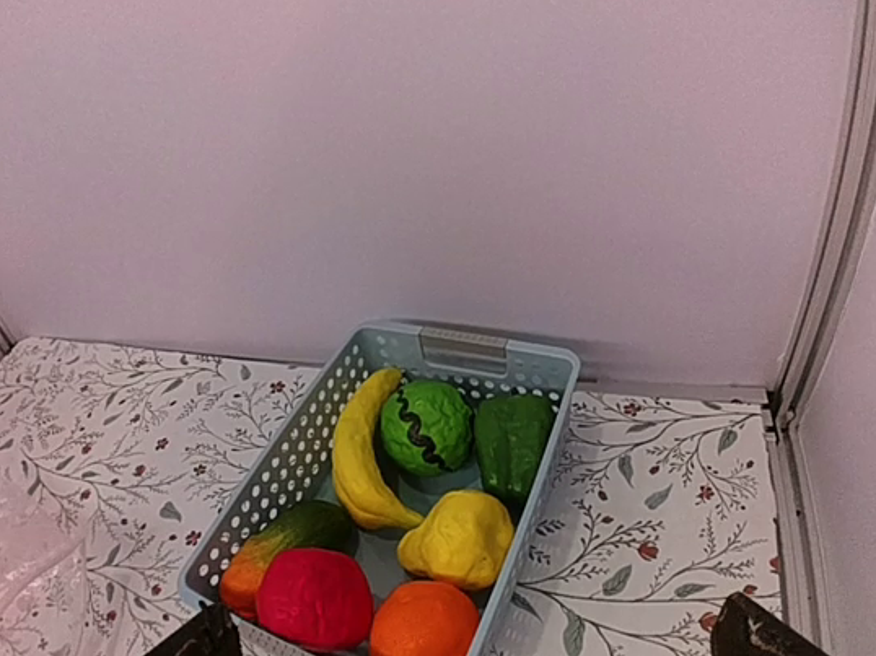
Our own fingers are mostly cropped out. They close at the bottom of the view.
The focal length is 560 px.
Query: Is 0.65 meters more than the distance from the fingertips to the green pepper?
Result: Yes.
Query: Is 0.6 meters more than the distance from the fingertips to the red fruit located at (315, 596)?
Result: Yes.
Query: Is 0.5 meters more than the distance from the fingertips to the light-blue basket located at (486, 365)?
Result: Yes.
Query: Is 0.5 meters more than the distance from the fingertips to the orange?
Result: Yes.
Query: Is 0.15 meters more than the distance from the fingertips to the yellow banana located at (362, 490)?
Result: No.
